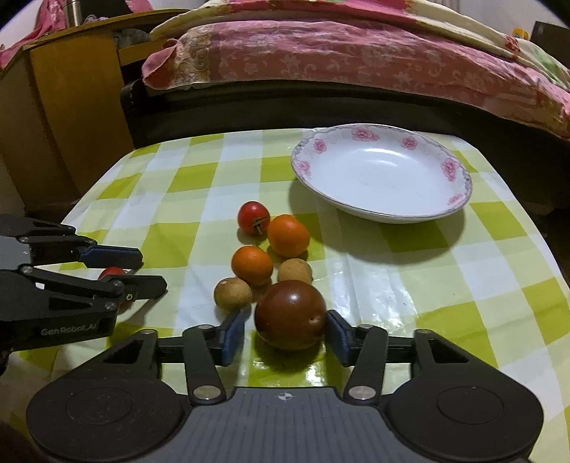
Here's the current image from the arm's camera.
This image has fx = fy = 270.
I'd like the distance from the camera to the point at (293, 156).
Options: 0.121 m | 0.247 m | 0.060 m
0.247 m
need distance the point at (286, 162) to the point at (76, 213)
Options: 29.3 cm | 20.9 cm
29.3 cm
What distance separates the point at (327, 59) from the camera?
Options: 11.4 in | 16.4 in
11.4 in
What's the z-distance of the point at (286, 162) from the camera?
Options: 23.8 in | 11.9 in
11.9 in
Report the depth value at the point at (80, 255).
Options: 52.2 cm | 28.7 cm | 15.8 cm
15.8 cm
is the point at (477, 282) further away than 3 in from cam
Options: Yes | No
Yes
